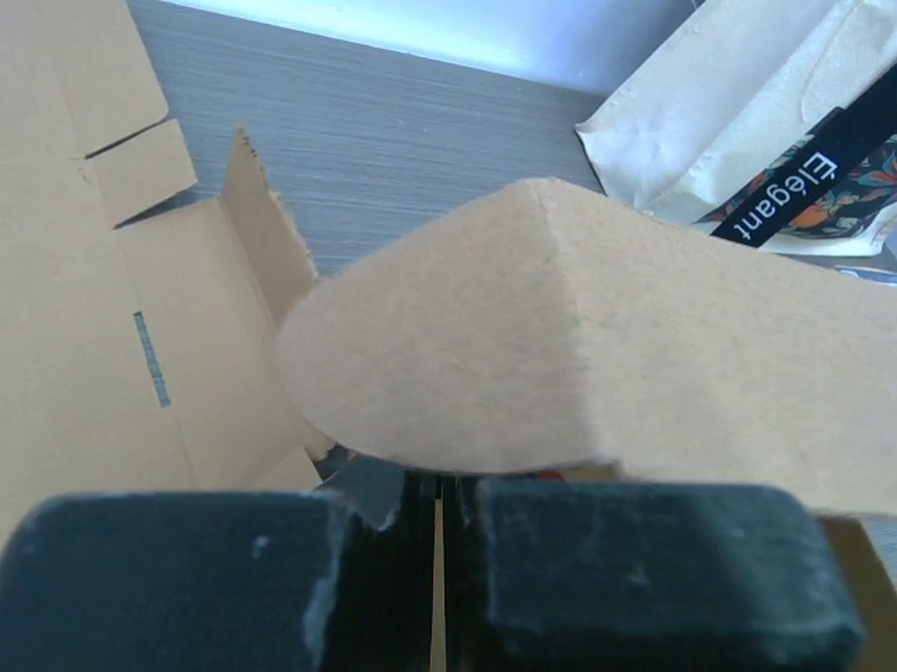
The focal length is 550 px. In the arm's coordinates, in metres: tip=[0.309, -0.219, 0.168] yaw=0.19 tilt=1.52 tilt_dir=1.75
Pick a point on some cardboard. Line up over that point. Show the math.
Cardboard: pixel (142, 385)
Where the gripper would land: (341, 553)
Error right in the image ≈ -0.110 m
Error up in the image ≈ 0.071 m
Image right, in the arm's axes = (cos(yaw), sin(yaw)) = (cos(0.19), sin(0.19)) = (0.982, 0.189)
Image up, in the arm's axes = (-sin(yaw), cos(yaw)) = (-0.189, 0.982)
Move = error right × image right + error up × image up = -0.110 × (0.982, 0.189) + 0.071 × (-0.189, 0.982) = (-0.121, 0.049) m
Goal = tip + move = (0.309, -0.219) + (-0.121, 0.049) = (0.188, -0.170) m
Distance to move = √((-0.121)² + 0.049²) = 0.131 m
Lined up to begin with (within 0.02 m)? 0.131 ≥ 0.02, so no
